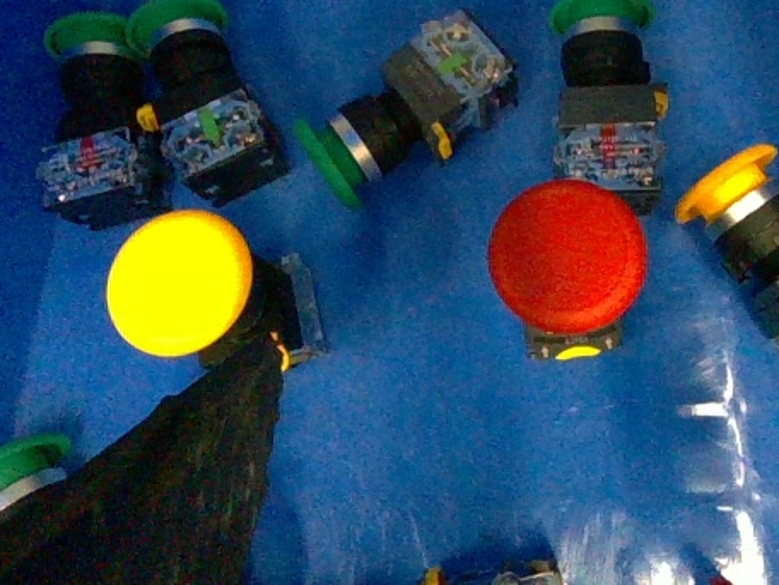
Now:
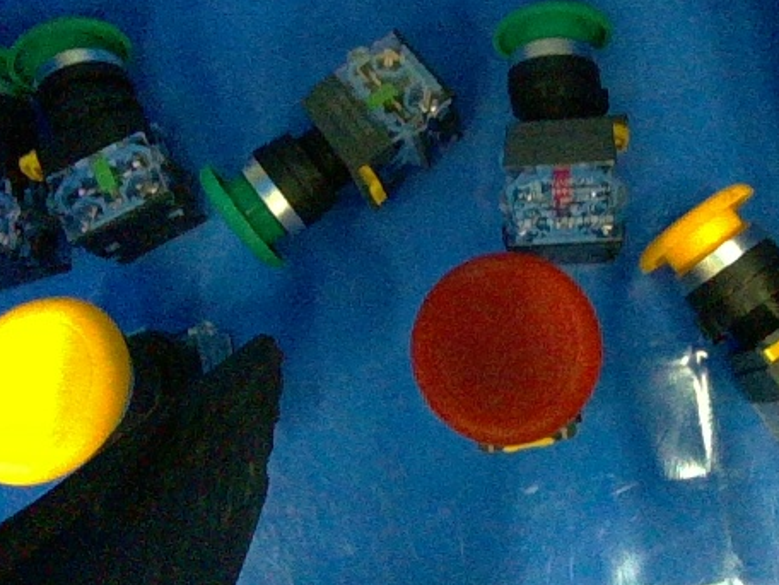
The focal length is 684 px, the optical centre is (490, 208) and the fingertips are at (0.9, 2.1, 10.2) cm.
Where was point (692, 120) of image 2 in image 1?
[723, 95]
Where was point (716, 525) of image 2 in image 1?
[737, 445]
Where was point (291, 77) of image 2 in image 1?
[366, 48]
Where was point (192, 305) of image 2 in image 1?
[280, 240]
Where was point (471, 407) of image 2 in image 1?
[536, 296]
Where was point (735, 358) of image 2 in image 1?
[757, 297]
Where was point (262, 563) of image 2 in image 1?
[338, 465]
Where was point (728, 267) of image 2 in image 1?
[753, 213]
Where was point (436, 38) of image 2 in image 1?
[495, 19]
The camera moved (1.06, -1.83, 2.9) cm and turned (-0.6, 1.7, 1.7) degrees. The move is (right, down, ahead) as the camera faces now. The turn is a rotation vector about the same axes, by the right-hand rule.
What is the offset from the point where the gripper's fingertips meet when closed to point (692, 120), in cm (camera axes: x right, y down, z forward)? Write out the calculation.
Same point in image 1: (723, 95)
Lens distortion: small
With the camera's turn undone = (723, 95) rotated by (0.6, -1.7, -1.7) degrees = (697, 82)
Disparity in y = 82 - 120 = -38 px
Pixels from centre = 82 - 208 = -126 px
Depth = (focal length * move down - pixels from centre * move ahead) / disparity = (684 * (-1.83) - (-126) * 2.9) / (-38) = (-1251.72 - (-365.4)) / (-38) = -886.32 / (-38) = 23.3 cm
Right of the camera = (x - centre x) * depth / focal length = (692 - 490) * 23.3 / 684 = 6.9 cm
Down from the camera = (y - centre y) * depth / focal length = (120 - 208) * 23.3 / 684 = -3.0 cm
Offset = (right, down, depth) - fingertips = (6.9, -3.0, 23.3) - (0.9, 2.1, 10.2) = (6.0, -5.1, 13.1) cm
Between the fingers? no
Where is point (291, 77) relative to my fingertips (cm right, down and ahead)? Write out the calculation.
Same point in image 1: (366, 48)
Lens distortion: small
With the camera's turn undone = (366, 48) rotated by (0.6, -1.7, -1.7) degrees = (340, 44)
Disparity in x = 340 - 291 = 49 px
Pixels from centre = 340 - 490 = -150 px
Depth = (focal length * move right - pixels from centre * move ahead) / disparity = (684 * 1.06 - (-150) * 2.9) / 49 = (725.04 - (-435)) / 49 = 1160.04 / 49 = 23.7 cm
Right of the camera = (x - centre x) * depth / focal length = (291 - 490) * 23.7 / 684 = -6.9 cm
Down from the camera = (y - centre y) * depth / focal length = (77 - 208) * 23.7 / 684 = -4.5 cm
Offset = (right, down, depth) - fingertips = (-6.9, -4.5, 23.7) - (0.9, 2.1, 10.2) = (-7.8, -6.6, 13.5) cm
Between the fingers? no
